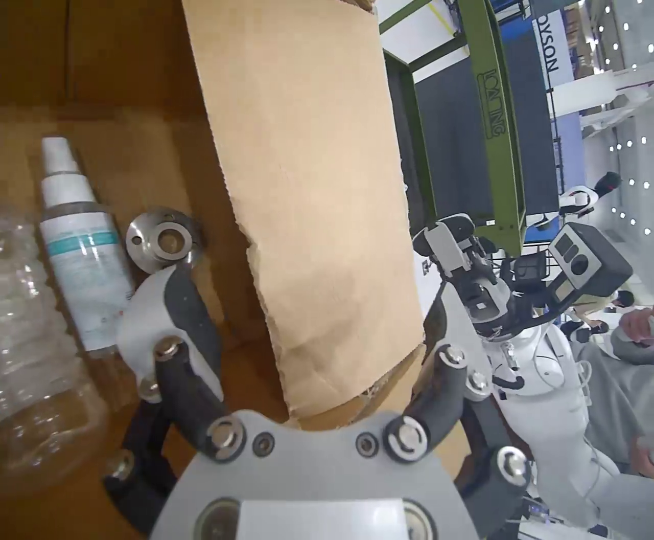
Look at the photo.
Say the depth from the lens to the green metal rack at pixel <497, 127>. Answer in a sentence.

Relative to the camera, the green metal rack at pixel <497, 127> sits at a depth of 58.2 centimeters.

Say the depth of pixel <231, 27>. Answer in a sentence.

Relative to the camera, pixel <231, 27> sits at a depth of 10.7 centimeters.

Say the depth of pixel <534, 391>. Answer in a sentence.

Relative to the camera, pixel <534, 391> sits at a depth of 29.8 centimeters.

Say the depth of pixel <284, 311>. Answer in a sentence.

Relative to the camera, pixel <284, 311> sits at a depth of 12.7 centimeters.

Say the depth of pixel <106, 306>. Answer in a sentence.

Relative to the camera, pixel <106, 306> sits at a depth of 14.7 centimeters.

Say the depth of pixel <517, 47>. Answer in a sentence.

Relative to the camera, pixel <517, 47> sits at a depth of 82.3 centimeters.

